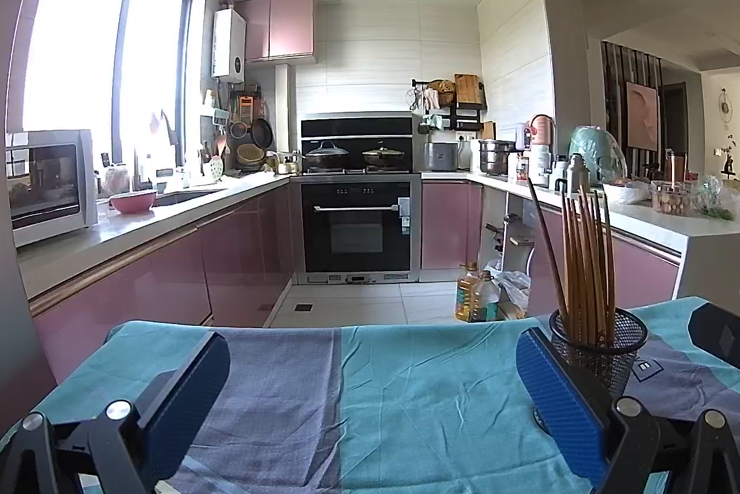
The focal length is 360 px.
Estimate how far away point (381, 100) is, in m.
2.83
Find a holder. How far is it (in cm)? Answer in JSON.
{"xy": [599, 351], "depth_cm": 20.9}
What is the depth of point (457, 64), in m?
2.77
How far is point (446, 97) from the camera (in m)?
2.77
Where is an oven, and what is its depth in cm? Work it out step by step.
Location: (358, 228)
Endpoints: (292, 229), (419, 228)
Span in the image = √((419 - 292)² + (229 - 228)²) = 127 px
Real span ≈ 89.2 cm
Depth = focal length × real span / span in the image = 360 × 89.2 / 127 = 252.9 cm
